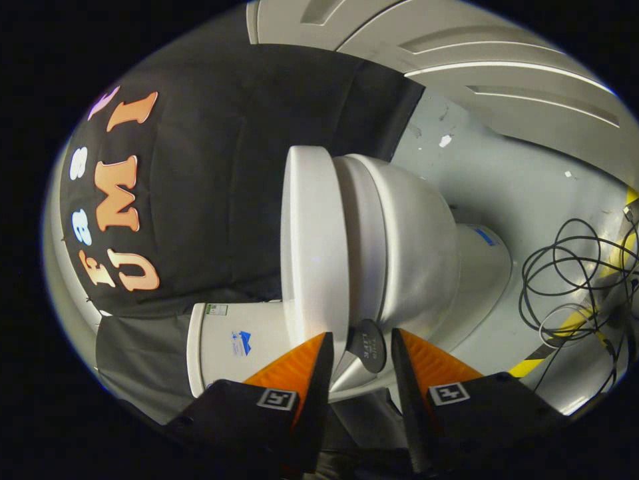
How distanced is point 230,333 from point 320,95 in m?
1.158

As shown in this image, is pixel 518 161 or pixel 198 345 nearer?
pixel 518 161

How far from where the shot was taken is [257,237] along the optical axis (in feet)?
3.995

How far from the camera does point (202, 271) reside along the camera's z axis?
3.928 ft

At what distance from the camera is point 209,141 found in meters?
0.798

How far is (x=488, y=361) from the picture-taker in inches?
11.22

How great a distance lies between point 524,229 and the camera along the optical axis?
291mm

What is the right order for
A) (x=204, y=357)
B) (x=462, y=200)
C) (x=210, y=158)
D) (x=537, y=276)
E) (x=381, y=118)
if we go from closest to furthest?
(x=537, y=276), (x=204, y=357), (x=462, y=200), (x=210, y=158), (x=381, y=118)

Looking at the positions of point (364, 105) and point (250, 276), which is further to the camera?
point (250, 276)

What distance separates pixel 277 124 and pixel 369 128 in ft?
1.657

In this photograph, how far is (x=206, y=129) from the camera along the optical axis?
0.752 m

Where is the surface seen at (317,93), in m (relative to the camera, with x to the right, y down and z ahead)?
(-0.059, -0.824, 0.810)

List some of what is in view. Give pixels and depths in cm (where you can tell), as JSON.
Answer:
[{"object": "grey floor", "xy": [500, 180], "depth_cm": 35.3}, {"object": "black cloth wall", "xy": [227, 167], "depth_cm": 91.0}, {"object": "tank", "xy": [233, 347], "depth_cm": 44.3}, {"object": "toilet", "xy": [393, 253]}, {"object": "small dark round disc", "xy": [368, 345]}]

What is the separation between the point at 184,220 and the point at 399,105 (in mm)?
1409

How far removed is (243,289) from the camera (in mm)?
1414

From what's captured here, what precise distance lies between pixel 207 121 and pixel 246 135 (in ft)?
0.763

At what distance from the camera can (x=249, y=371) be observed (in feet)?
1.259

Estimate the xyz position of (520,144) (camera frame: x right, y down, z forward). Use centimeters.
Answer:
(46.1, -27.7, 28.1)
